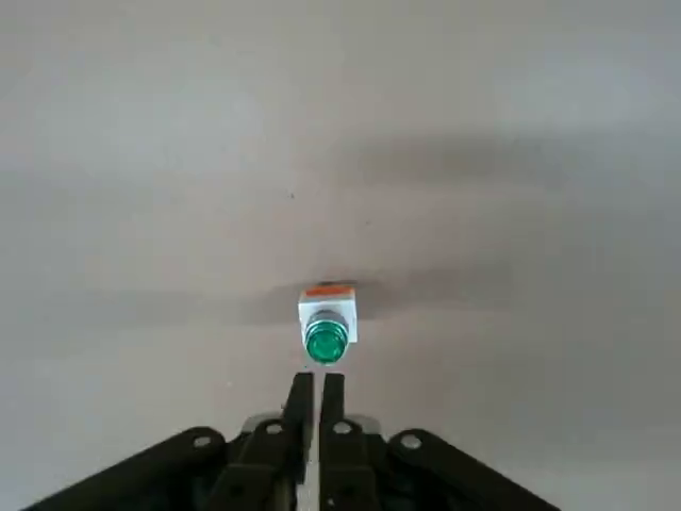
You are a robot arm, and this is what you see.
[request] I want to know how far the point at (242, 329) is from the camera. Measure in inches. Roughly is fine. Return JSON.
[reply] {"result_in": 13}
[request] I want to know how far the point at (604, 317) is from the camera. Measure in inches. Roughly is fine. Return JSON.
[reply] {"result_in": 13}
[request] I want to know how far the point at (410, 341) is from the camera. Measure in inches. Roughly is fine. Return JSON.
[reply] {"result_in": 13}
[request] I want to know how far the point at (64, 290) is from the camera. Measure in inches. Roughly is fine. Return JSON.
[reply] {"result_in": 12}
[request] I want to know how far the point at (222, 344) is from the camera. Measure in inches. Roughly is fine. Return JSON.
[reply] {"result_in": 13}
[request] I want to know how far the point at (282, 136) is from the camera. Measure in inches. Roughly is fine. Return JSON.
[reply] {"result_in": 11}
